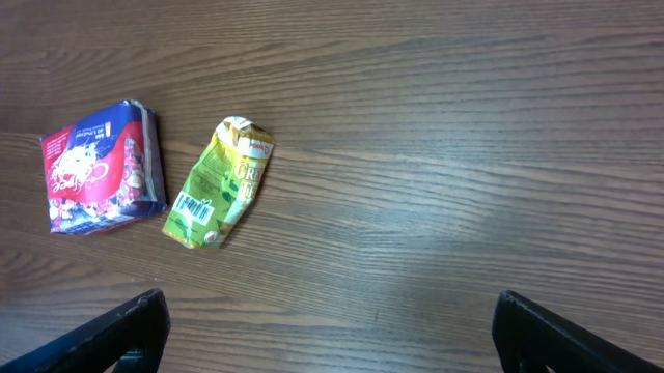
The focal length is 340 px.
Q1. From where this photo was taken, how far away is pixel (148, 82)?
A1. Approx. 424 mm

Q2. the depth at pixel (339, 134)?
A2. Approx. 344 mm

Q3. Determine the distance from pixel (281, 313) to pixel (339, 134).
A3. Approx. 190 mm

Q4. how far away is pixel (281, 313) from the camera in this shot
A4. Approx. 337 mm

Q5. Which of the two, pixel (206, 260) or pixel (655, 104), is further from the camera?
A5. Pixel (206, 260)

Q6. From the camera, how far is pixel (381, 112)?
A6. Approx. 335 mm

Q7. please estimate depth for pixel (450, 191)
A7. Approx. 307 mm

